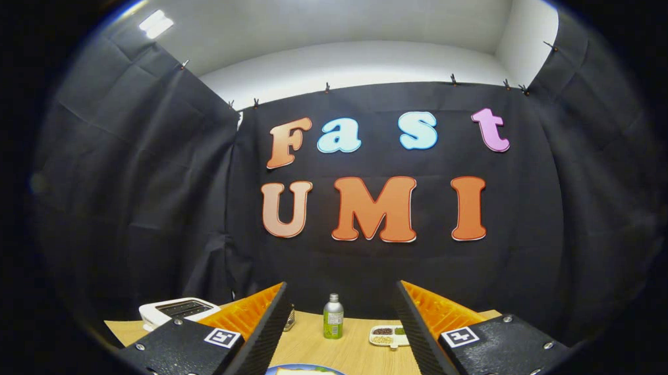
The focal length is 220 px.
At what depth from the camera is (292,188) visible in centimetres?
107.7

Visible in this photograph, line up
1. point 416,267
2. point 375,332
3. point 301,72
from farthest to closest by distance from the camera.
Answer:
1. point 301,72
2. point 416,267
3. point 375,332

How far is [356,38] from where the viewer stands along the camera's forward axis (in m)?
2.145

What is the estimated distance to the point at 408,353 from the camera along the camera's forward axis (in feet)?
1.332

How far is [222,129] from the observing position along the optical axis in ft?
4.202

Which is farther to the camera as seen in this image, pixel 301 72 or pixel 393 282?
pixel 301 72

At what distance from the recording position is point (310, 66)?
7.054 feet

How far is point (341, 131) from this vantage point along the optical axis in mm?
1100

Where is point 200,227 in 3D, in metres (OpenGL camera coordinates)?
(-0.728, -0.237, -0.995)

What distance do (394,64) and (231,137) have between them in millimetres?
1866

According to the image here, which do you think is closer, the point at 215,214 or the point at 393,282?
the point at 393,282

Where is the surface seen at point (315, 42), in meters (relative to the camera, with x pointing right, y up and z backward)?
(-0.274, 2.205, -2.225)

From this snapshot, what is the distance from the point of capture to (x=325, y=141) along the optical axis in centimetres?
110.9

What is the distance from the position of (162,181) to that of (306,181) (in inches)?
29.24

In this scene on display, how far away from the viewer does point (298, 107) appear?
1290mm

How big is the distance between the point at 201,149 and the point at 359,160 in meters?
0.910

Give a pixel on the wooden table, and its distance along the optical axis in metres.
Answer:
[340,356], 0.419 metres

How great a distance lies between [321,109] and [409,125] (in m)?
0.530

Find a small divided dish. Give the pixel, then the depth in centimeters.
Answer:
(387,335), 52.1 centimeters
